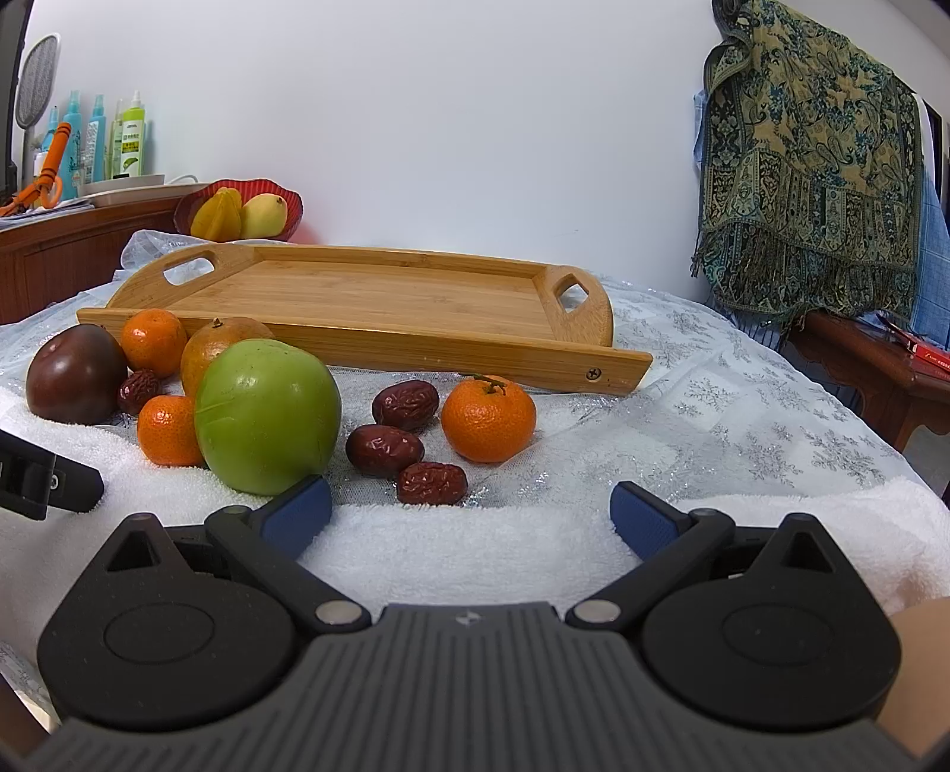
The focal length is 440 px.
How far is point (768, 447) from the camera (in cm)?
21.2
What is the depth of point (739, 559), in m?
0.077
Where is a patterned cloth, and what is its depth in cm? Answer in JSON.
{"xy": [809, 194], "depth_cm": 57.4}
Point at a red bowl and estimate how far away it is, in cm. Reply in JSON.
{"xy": [189, 205], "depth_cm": 59.0}
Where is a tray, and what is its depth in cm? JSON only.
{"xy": [374, 309], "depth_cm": 31.2}
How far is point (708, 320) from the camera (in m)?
0.488
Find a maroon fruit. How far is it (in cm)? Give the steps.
Pixel: (423, 483)
Edge pixels: (397, 483), (467, 483)
Size in the image = 467 - 397 = 70 px
Real size ≈ 2.5 cm
Distance = focal length * real size / size in the image = 440 * 2.5 / 70 = 15.7 cm
